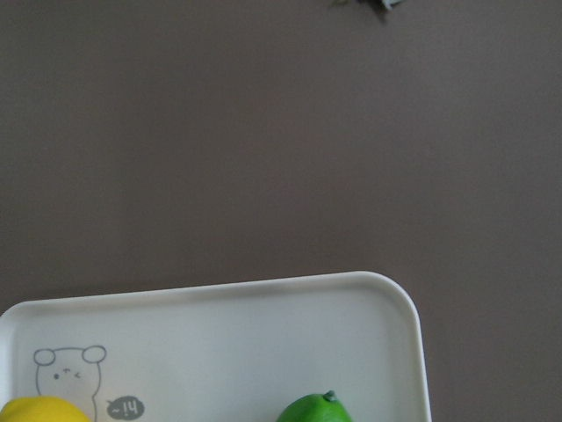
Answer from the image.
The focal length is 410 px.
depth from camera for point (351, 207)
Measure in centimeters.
27.4cm.

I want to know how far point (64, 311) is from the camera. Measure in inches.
11.7in.

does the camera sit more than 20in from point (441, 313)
No.

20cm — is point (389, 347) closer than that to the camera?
No.

